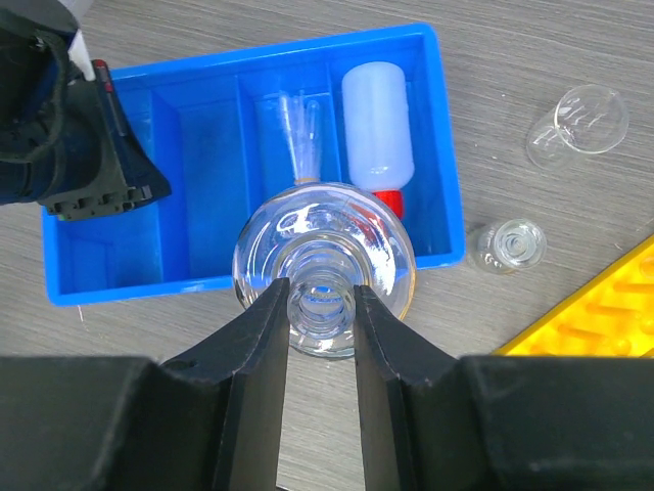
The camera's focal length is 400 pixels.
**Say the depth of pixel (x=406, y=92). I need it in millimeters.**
361

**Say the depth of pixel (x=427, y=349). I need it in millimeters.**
84

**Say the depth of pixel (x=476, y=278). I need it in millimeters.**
387

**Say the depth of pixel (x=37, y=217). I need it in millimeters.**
428

